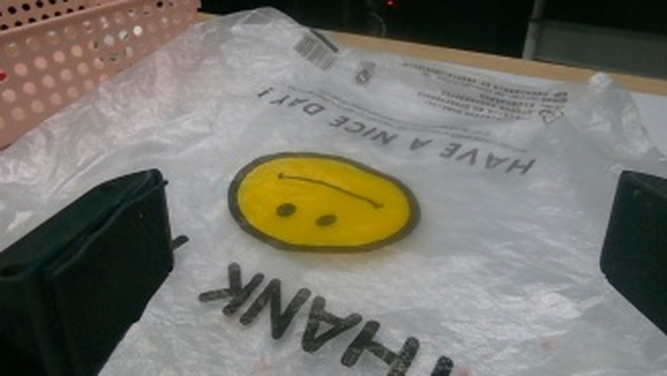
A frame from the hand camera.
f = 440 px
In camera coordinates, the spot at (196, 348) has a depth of 19.3 centimetres.
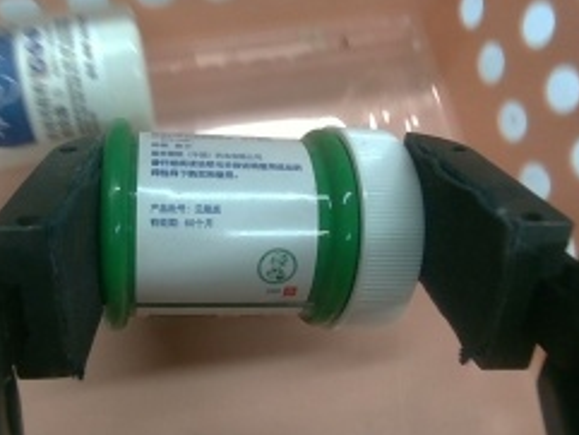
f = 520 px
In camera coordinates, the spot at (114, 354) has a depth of 11.3 centimetres.
